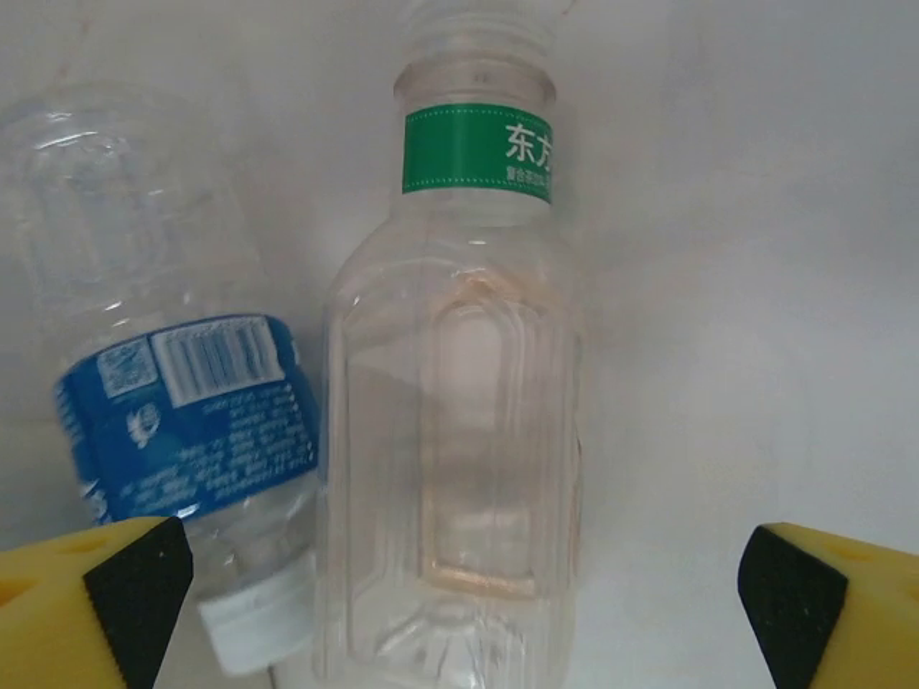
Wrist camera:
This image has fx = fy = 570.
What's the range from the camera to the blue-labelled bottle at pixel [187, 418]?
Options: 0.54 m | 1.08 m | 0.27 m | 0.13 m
0.13 m
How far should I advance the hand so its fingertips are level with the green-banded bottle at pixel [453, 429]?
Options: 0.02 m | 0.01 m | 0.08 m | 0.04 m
0.04 m
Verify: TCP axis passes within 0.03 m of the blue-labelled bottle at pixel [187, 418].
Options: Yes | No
No
